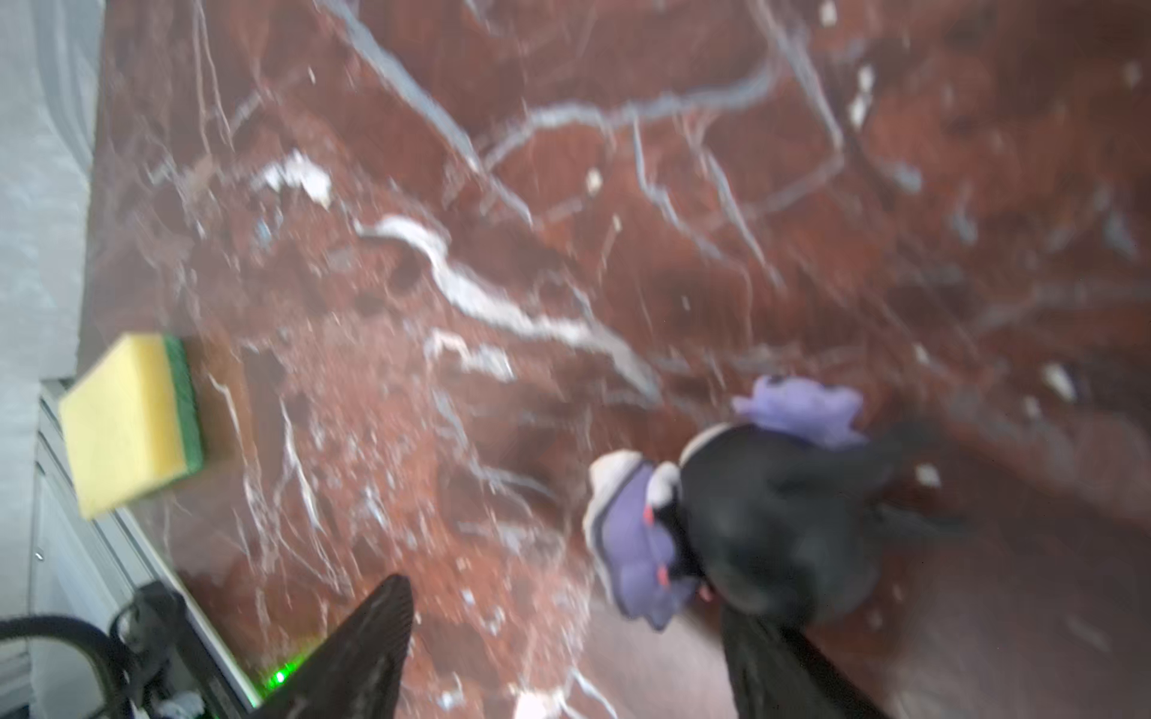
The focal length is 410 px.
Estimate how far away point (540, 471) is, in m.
0.124
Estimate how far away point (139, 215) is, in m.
0.237
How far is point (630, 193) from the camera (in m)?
0.107
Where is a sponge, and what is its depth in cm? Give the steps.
Location: (129, 425)
Edges: (114, 345), (144, 493)
Size in the image = sqrt((144 - 114)^2 + (493 - 345)^2) = 151 px
Physical size ≈ 7.3 cm
Distance from the camera = focal length * physical size / size in the image = 410 * 7.3 / 151 = 19.8 cm
